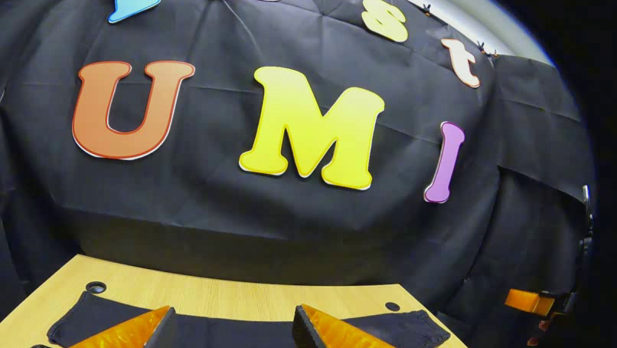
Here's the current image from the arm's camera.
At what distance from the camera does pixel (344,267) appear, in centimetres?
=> Maybe 67.6 cm.
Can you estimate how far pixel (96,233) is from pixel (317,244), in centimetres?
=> It's about 58.9 cm.
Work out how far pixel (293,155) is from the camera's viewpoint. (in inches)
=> 21.9 in from the camera.
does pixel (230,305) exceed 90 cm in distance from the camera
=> no
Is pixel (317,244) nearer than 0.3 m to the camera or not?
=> no
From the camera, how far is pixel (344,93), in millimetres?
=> Estimated at 583 mm.
